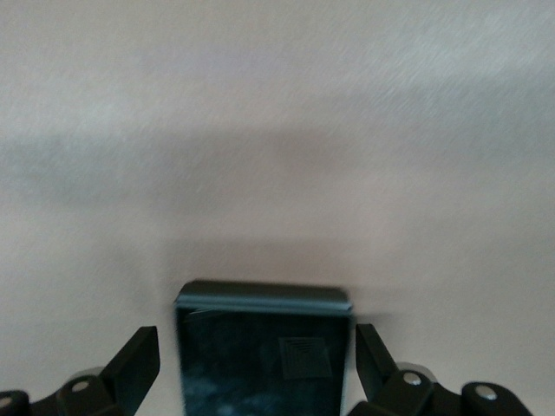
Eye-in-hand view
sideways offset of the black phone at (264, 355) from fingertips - right 0.5 centimeters
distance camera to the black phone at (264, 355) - 13.6 centimeters
